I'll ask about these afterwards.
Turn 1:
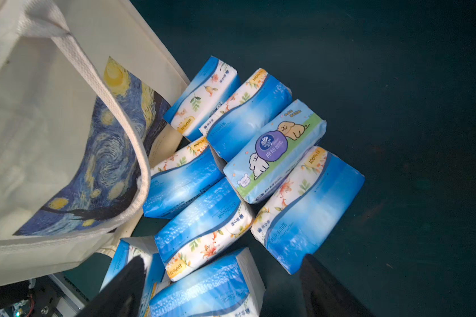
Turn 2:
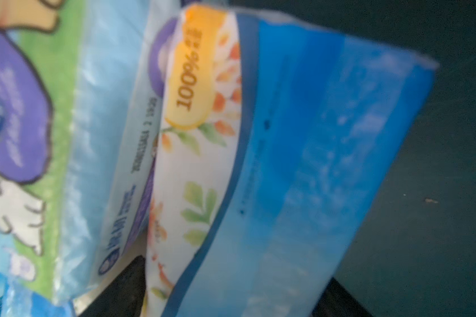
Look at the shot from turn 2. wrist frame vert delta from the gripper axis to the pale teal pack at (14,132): 71 millimeters up
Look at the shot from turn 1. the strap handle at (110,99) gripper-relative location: 108 millimeters left / 56 millimeters up / 132 millimeters forward
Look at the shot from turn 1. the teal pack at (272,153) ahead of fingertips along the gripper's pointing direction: 164 millimeters
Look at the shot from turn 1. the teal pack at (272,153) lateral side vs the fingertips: right
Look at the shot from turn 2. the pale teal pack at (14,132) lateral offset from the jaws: 57 millimeters left
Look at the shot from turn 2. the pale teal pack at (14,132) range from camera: 53 millimeters
